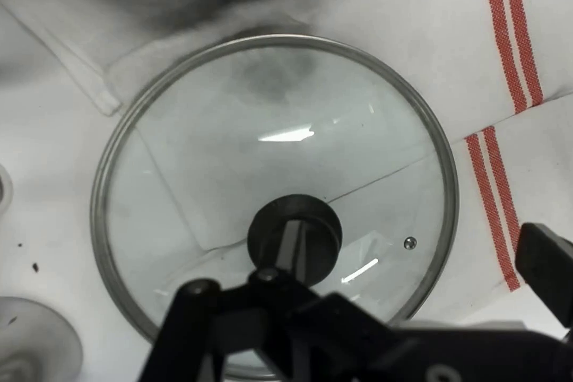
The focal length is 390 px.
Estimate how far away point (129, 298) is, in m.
0.275
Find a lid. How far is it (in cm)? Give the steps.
Position in the image: (280, 117)
Endpoints: (93, 196), (454, 168)
Apparent span = sqrt((454 - 93)**2 + (196 - 168)**2) = 362 px
True span ~ 25.3 cm
Depth = focal length * true span / apparent span = 390 * 25.3 / 362 = 27.3 cm
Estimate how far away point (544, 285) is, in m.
0.141
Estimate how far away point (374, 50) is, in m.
0.269
